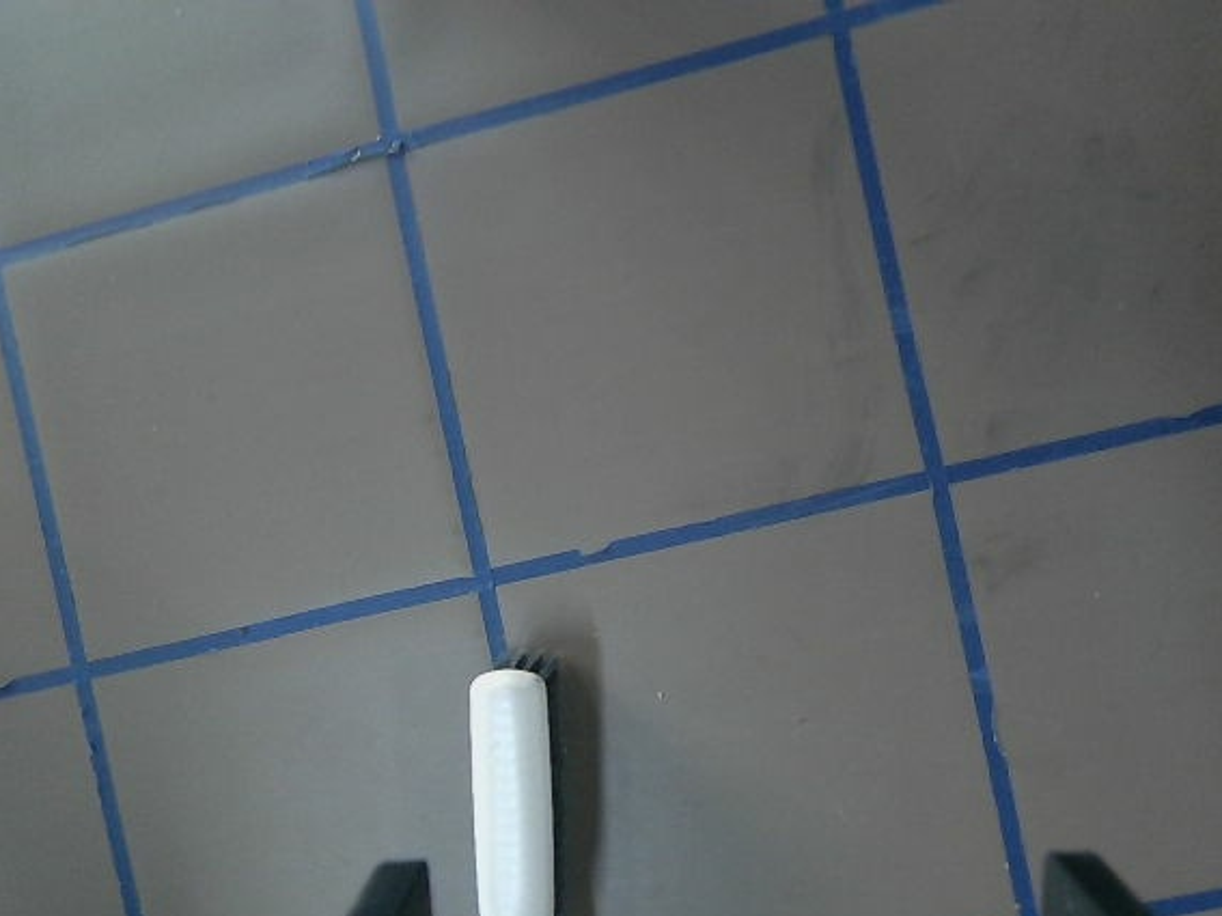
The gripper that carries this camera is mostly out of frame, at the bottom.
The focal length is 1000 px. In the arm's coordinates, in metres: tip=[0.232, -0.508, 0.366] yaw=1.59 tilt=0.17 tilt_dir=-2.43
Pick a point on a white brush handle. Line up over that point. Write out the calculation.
White brush handle: at (511, 764)
Where the gripper would land: (761, 654)
Offset right in the image ≈ -0.119 m
Offset up in the image ≈ -0.046 m
Image right, in the arm's axes = (cos(yaw), sin(yaw)) = (cos(1.59), sin(1.59)) = (-0.019, 1.000)
Image up, in the arm's axes = (-sin(yaw), cos(yaw)) = (-1.000, -0.019)
Move = offset right · image right + offset up · image up = -0.119 · (-0.019, 1.000) + (-0.046) · (-1.000, -0.019) = (0.048, -0.118) m
Goal = tip + move = (0.232, -0.508) + (0.048, -0.118) = (0.280, -0.626) m
Distance to move = √(0.048² + (-0.118)²) = 0.127 m
Lined up already (within 0.02 m)? 0.127 ≥ 0.02, so no
